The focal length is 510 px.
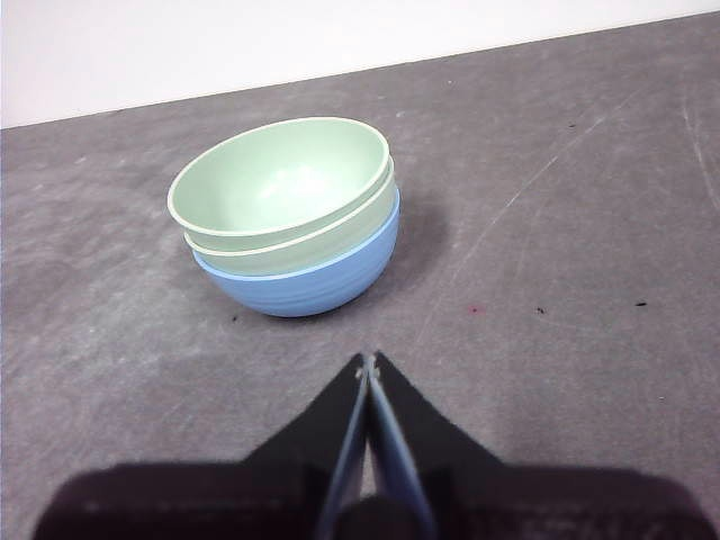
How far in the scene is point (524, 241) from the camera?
34.5 cm

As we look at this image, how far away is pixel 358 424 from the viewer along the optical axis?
0.10 m

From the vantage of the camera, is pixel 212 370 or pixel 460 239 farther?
pixel 460 239

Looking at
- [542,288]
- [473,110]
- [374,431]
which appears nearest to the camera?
[374,431]

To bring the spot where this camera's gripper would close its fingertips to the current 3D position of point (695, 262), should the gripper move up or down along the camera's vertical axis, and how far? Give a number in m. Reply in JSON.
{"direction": "up", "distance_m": 0.033}

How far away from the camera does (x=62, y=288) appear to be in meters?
0.42

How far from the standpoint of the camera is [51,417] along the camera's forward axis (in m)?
0.30

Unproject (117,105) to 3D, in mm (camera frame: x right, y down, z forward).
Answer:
(-391, -254, 794)

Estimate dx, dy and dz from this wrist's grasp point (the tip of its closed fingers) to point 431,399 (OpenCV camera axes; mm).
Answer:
(31, 38, 136)

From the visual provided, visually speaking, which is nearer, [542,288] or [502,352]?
[502,352]

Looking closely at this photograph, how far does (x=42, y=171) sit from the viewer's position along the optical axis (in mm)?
657

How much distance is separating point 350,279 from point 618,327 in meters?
0.15

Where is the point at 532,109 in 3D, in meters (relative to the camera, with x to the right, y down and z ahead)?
(0.163, -0.158, 0.506)

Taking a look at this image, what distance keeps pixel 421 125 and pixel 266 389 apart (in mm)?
348

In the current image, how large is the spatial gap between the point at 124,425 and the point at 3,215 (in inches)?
16.37

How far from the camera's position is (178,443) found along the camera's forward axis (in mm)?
269

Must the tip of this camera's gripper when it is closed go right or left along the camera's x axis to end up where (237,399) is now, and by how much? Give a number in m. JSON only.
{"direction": "left", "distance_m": 0.074}

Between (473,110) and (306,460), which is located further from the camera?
(473,110)

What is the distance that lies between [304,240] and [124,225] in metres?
0.30

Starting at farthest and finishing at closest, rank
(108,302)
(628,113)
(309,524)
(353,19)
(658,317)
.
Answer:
(353,19)
(628,113)
(108,302)
(658,317)
(309,524)

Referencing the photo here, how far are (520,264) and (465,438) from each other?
254 millimetres

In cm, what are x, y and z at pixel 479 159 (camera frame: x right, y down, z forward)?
(9.8, -9.7, 45.0)

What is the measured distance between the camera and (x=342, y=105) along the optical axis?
0.63m

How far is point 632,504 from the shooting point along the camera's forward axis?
0.174 ft

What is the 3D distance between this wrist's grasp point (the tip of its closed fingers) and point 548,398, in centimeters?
15.3

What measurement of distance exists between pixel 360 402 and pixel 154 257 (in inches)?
14.61

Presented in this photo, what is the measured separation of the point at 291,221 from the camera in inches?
14.66
